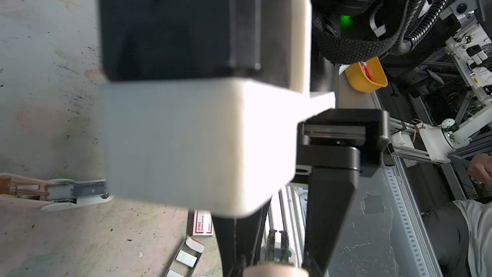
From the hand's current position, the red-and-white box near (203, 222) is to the left.
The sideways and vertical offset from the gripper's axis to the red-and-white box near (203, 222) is 0.097 m left and 0.158 m down.
